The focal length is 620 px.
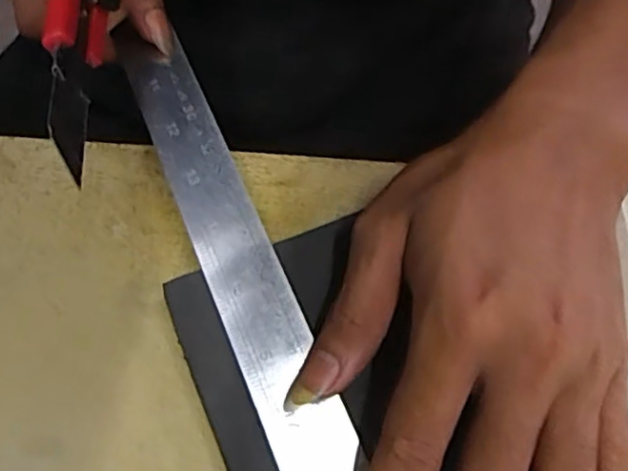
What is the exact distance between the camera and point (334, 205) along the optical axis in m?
0.284

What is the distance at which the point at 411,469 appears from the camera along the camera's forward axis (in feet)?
0.677

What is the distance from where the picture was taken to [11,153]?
0.273 meters

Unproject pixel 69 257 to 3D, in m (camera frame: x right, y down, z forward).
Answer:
(-0.107, 0.010, 0.261)

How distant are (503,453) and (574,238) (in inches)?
2.85

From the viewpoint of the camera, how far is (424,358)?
0.209m

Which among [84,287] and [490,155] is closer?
[490,155]

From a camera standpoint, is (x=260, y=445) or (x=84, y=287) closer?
(x=260, y=445)

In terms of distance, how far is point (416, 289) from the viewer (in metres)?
0.219

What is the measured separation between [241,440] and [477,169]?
0.126m

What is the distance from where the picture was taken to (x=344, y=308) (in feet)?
0.745

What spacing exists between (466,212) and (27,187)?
7.36 inches

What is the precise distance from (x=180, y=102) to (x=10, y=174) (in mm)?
87

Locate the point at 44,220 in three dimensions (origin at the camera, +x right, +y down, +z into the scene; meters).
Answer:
(-0.120, -0.006, 0.264)

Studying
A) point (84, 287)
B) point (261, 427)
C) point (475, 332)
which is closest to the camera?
point (475, 332)

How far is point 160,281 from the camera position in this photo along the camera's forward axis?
0.263m

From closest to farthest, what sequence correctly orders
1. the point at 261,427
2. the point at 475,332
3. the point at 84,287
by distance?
the point at 475,332, the point at 261,427, the point at 84,287

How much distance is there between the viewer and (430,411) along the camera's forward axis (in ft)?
0.676

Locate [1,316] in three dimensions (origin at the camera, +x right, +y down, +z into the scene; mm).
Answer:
(-130, 34, 247)

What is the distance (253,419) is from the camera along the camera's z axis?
22.9 cm

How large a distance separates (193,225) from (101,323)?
0.057m
